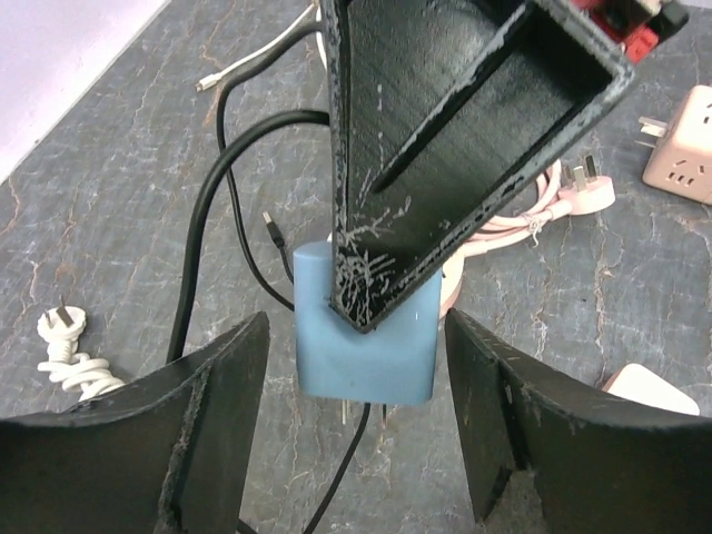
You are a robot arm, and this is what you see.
**If only the white adapter located at x=679, y=169 can be moved, which way, right or left, should it go in the camera image to line up with the gripper?**
Left.

**If this image were rotated 180 degrees, on which side of the white adapter located at x=679, y=169 would the blue plug located at x=384, y=366 be, left or right?**
Right.

**With y pointing up, when moving the mouse from the blue plug located at x=384, y=366 to the white adapter located at x=679, y=169, is the vertical offset positive or negative?**
Positive.

**Which statement about distance from the camera is true: the white adapter located at x=679, y=169 is nearer or the blue plug located at x=384, y=366 is nearer?**
The blue plug is nearer.

**Does the white adapter located at x=679, y=169 miss out on being the more distant of it and the blue plug located at x=384, y=366 from the lens?**
No.

**A scanner reads this picture one horizontal line at a time, beginning with the bottom line. Which of the white adapter located at x=679, y=169 or the blue plug located at x=384, y=366 does it reach first?**
The blue plug.

